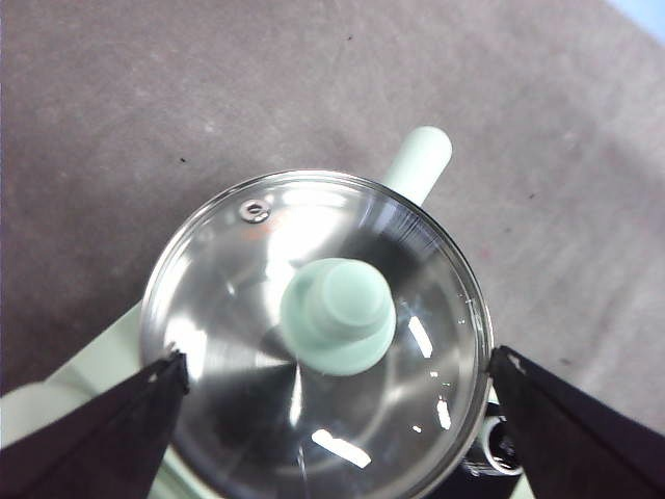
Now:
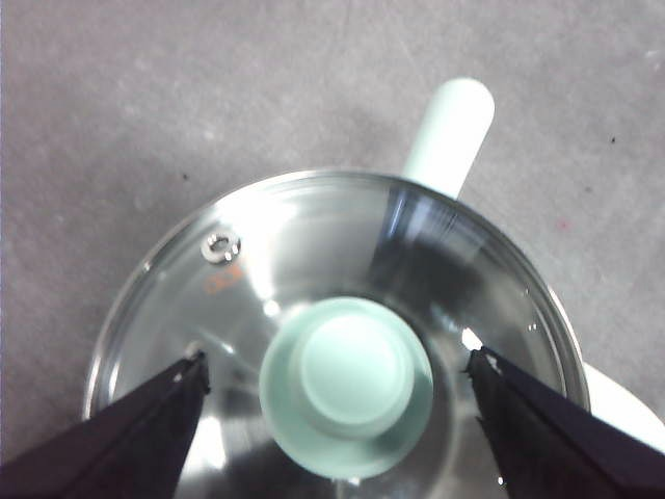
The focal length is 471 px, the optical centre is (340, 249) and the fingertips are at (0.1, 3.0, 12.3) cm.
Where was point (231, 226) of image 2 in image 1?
[265, 198]
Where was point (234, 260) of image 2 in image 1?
[262, 222]
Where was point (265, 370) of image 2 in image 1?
[285, 294]
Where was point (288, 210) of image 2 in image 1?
[305, 196]
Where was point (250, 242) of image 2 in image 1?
[276, 212]
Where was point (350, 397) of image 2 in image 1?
[352, 308]
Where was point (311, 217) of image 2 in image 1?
[320, 204]
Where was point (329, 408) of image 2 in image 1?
[338, 312]
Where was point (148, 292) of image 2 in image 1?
[196, 231]
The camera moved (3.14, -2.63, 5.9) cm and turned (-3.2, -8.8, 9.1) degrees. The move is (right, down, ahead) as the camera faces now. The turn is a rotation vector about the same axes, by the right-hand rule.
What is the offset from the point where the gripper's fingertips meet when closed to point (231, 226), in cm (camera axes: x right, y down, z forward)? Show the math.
Match in image 1: (265, 198)
Lens distortion: small
With the camera's turn undone = (265, 198) rotated by (3.2, 8.8, -9.1) degrees = (328, 179)
Disparity in x = 328 - 231 = 97 px
Pixels from centre = 328 - 340 = -12 px
Depth = (focal length × move right - pixels from centre × move ahead) / disparity = (471 × 3.14 - (-12) × 5.9) / 97 = (1478.94 - (-70.8)) / 97 = 1549.74 / 97 = 16.0 cm
Right of the camera = (x - centre x) × depth / focal length = (231 - 340) × 16.0 / 471 = -3.7 cm
Down from the camera = (y - centre y) × depth / focal length = (226 - 249) × 16.0 / 471 = -0.8 cm
From the fingertips = (right, down, depth) - fingertips = (-3.7, -0.8, 16.0) - (0.1, 3.0, 12.3) = (-3.8, -3.8, 3.7) cm
Between the fingers? no
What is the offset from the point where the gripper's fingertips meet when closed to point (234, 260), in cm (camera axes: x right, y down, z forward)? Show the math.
Match in image 1: (262, 222)
Lens distortion: small
With the camera's turn undone = (262, 222) rotated by (3.2, 8.8, -9.1) degrees = (329, 203)
Disparity in x = 329 - 234 = 95 px
Pixels from centre = 329 - 340 = -11 px
Depth = (focal length × move right - pixels from centre × move ahead) / disparity = (471 × 3.14 - (-11) × 5.9) / 95 = (1478.94 - (-64.9)) / 95 = 1543.84 / 95 = 16.3 cm
Right of the camera = (x - centre x) × depth / focal length = (234 - 340) × 16.3 / 471 = -3.7 cm
Down from the camera = (y - centre y) × depth / focal length = (260 - 249) × 16.3 / 471 = 0.4 cm
From the fingertips = (right, down, depth) - fingertips = (-3.7, 0.4, 16.3) - (0.1, 3.0, 12.3) = (-3.8, -2.6, 4.0) cm
Between the fingers? no
